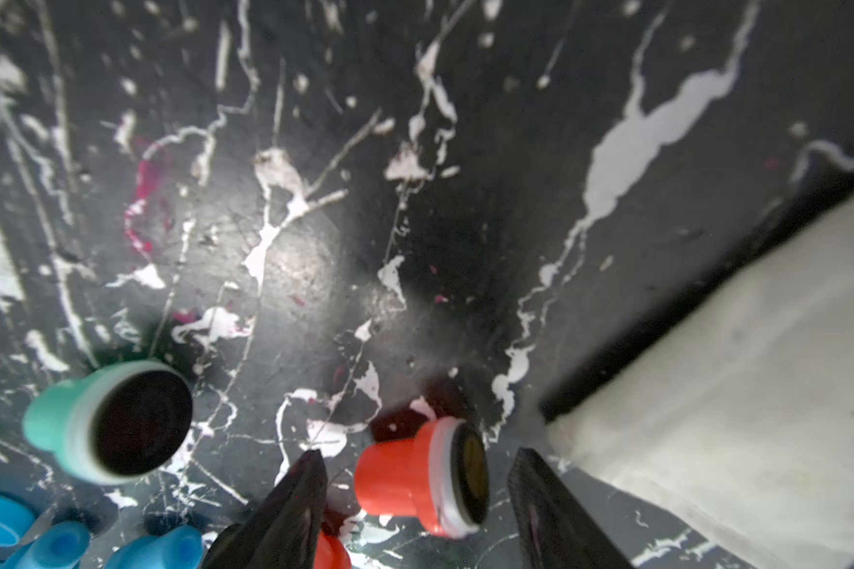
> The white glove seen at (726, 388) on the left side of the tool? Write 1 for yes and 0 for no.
0
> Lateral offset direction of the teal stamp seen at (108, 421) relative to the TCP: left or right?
Left!
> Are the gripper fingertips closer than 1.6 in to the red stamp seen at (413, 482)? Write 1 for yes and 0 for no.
1
